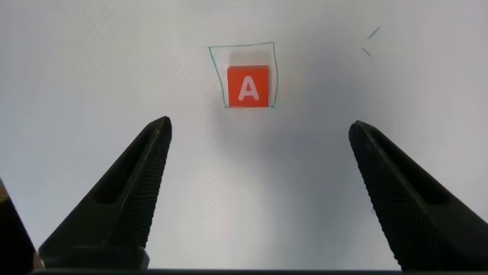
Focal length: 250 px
Operator: Tell me how wide the block at (248, 77) is. Answer in centimetres. Round it.
Robot: 3
Operator: Give the depth of the block at (248, 77) relative to the camera. Answer in centimetres. Round it.
Robot: 18
